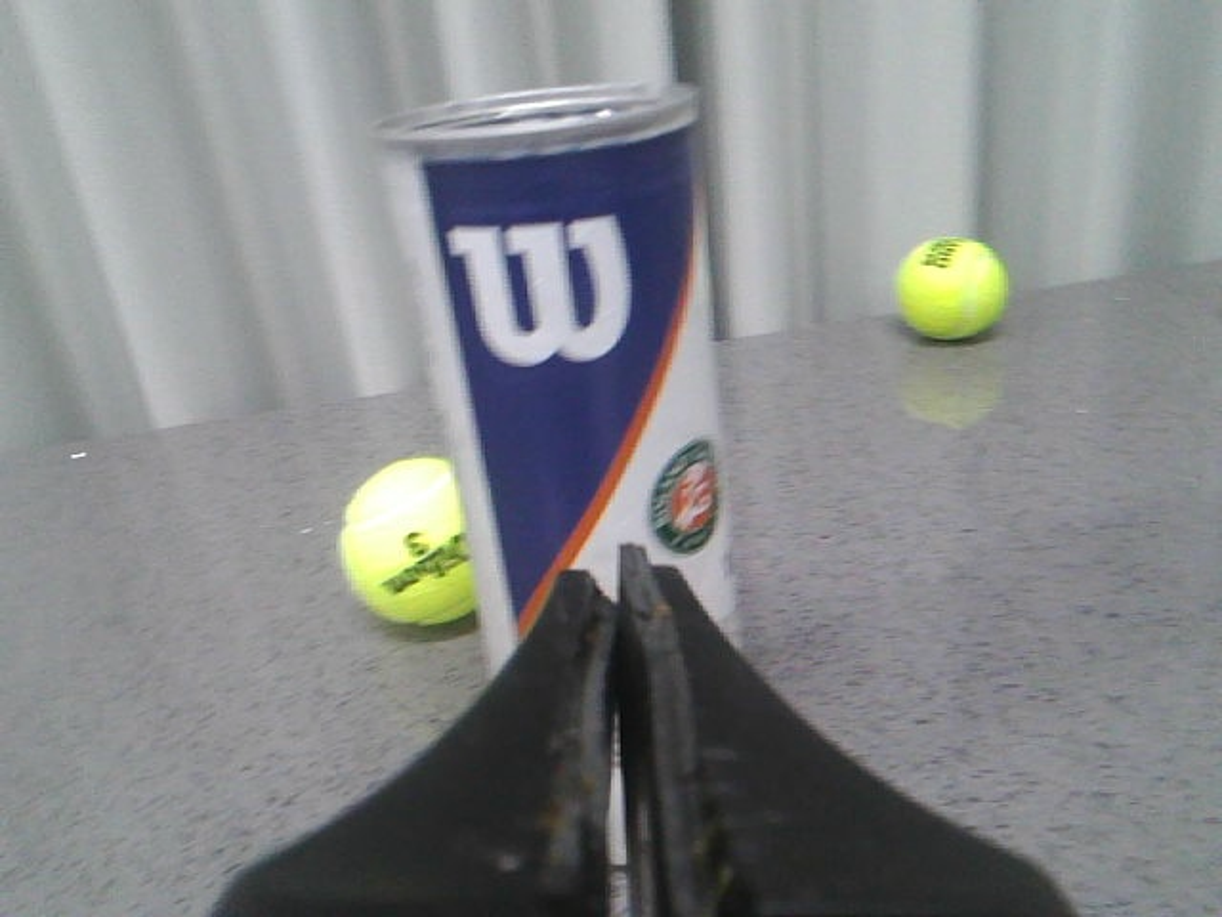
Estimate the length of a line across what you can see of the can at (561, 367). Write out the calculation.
Physical size ≈ 6.6 cm
Edges: (433, 393), (710, 337)
Apparent size = √((710 - 433)² + (393 - 337)²) = 283 px
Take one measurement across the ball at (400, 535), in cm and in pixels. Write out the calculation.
Physical size ≈ 6.2 cm
Edges: (388, 466), (417, 624)
Apparent size = √((417 - 388)² + (624 - 466)²) = 161 px
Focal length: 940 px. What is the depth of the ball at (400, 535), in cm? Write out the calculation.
Distance = focal length · physical size / apparent size = 940 · 6.2 / 161 = 36.2 cm
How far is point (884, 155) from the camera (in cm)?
65.5
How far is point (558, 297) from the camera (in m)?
0.194
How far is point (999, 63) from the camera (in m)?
0.645
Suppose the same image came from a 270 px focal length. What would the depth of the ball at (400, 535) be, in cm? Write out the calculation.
Distance = focal length · physical size / apparent size = 270 · 6.2 / 161 = 10.4 cm
